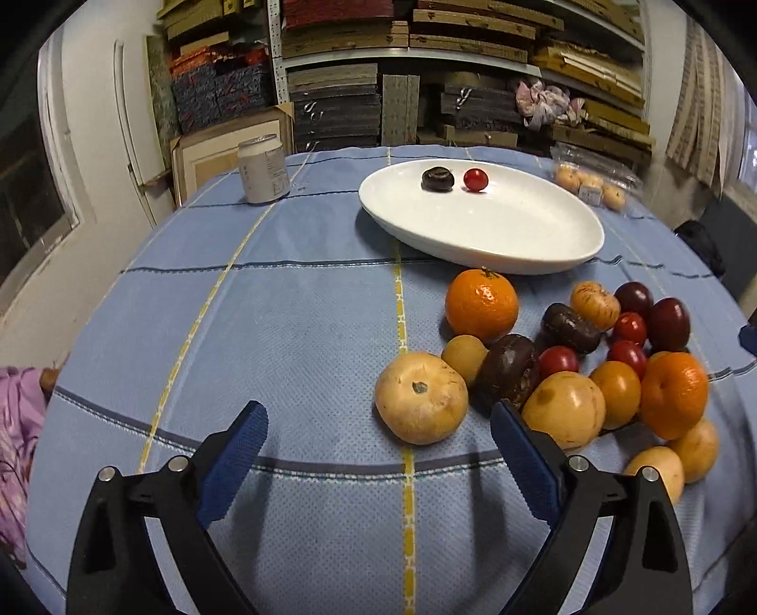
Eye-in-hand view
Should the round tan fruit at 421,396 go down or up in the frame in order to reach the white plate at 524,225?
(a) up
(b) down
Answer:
a
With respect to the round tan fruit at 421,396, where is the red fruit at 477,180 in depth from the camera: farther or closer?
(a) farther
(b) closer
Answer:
a
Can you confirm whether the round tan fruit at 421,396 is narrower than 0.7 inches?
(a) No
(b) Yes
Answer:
a
